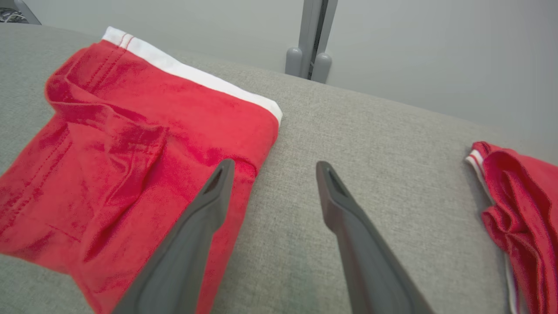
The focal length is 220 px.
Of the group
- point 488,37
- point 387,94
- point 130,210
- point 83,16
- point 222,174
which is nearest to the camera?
point 222,174

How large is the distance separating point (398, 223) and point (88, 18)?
945mm

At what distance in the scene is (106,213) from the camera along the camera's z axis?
0.366ft

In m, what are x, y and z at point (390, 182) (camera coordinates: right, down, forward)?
(0.096, 0.024, 0.180)

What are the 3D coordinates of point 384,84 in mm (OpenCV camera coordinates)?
(258, -168, 512)

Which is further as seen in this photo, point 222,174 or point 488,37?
point 488,37

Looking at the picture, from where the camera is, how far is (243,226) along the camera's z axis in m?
0.149

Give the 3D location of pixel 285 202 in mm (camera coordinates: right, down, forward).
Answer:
(6, 36, 161)

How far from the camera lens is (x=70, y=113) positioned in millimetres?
131

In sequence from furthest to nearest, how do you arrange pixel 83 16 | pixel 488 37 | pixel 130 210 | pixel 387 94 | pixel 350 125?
pixel 83 16
pixel 387 94
pixel 488 37
pixel 350 125
pixel 130 210

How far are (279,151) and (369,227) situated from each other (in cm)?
12.4

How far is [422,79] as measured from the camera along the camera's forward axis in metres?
0.473

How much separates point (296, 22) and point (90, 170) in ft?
1.544

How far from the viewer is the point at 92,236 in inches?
4.22

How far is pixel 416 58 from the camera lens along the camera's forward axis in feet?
1.455

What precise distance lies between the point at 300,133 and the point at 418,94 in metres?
0.450

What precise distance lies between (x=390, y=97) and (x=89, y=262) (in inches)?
23.80

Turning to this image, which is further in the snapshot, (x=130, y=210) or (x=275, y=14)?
(x=275, y=14)

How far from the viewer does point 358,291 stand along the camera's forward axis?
6.3 cm

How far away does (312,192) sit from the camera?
168 millimetres

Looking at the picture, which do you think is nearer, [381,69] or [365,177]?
[365,177]

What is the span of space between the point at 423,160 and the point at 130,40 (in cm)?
27.3

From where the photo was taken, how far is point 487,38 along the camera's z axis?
374mm
